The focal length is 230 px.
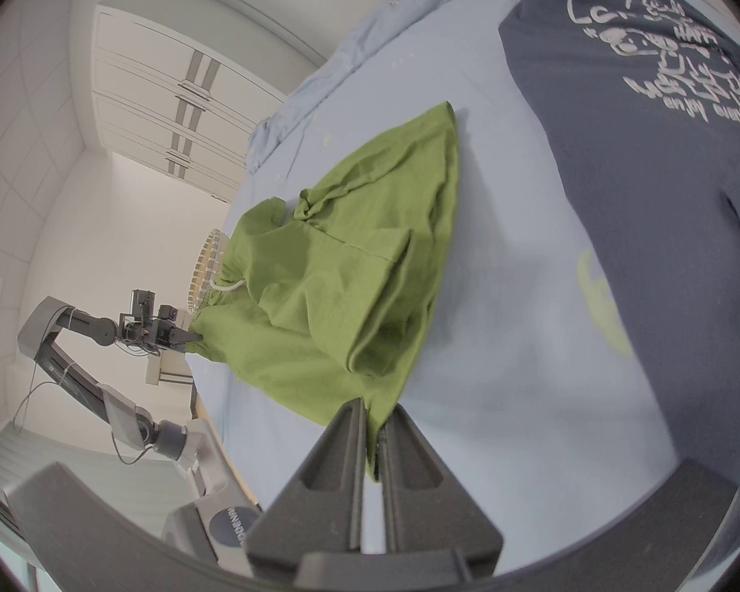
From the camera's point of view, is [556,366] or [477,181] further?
[477,181]

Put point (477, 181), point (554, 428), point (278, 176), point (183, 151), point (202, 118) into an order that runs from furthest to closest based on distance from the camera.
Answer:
1. point (183, 151)
2. point (202, 118)
3. point (278, 176)
4. point (477, 181)
5. point (554, 428)

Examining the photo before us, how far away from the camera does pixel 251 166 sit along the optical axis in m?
0.890

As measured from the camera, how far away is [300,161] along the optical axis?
42.7 cm

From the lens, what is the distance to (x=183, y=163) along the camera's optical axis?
1492mm

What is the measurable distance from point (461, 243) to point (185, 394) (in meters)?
3.969

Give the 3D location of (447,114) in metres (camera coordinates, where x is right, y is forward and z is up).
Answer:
(0.064, 0.148, 0.146)

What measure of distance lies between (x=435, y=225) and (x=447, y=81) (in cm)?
20.3

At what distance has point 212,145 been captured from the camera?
4.351ft

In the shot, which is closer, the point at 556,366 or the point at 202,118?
the point at 556,366

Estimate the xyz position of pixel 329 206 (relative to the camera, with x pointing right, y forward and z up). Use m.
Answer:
(-0.043, 0.233, 0.096)

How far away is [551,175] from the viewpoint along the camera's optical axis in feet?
0.325

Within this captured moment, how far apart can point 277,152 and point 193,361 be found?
0.834m

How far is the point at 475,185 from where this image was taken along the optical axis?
0.134m

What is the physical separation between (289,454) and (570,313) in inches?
9.83

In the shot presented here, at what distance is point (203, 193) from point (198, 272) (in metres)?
2.371

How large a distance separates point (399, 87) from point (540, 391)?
1.230 ft

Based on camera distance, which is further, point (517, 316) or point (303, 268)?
point (303, 268)

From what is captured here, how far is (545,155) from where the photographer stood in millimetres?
102

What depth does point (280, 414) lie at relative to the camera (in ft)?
0.716

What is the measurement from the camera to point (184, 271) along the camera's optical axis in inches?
92.46

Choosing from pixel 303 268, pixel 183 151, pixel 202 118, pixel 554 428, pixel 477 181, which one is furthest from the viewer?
pixel 183 151

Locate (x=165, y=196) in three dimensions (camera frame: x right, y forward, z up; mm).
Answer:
(-2327, 1909, 1105)
